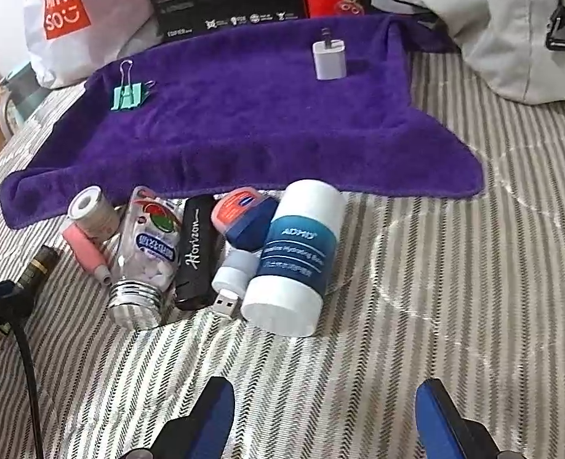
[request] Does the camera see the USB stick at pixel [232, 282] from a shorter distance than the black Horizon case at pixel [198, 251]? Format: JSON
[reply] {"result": true}
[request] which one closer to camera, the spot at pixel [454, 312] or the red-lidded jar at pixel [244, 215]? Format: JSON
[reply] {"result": "spot at pixel [454, 312]"}
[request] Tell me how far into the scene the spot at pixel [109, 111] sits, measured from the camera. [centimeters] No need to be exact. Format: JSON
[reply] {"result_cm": 38}
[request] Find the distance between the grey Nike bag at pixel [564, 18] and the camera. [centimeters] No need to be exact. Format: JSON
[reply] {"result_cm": 19}
